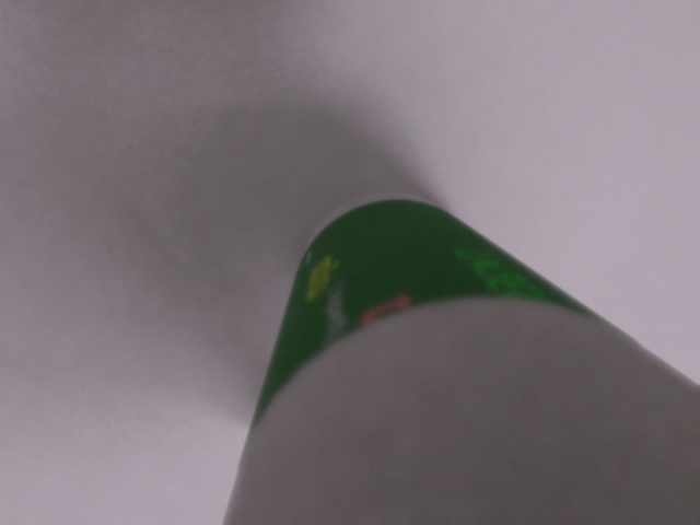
distance from the spot at 632,60 to the bottle located at 456,392 (mm):
112
the bottle located at 456,392 depth estimate (mm):
26
range to the spot at 451,65 (mm):
102
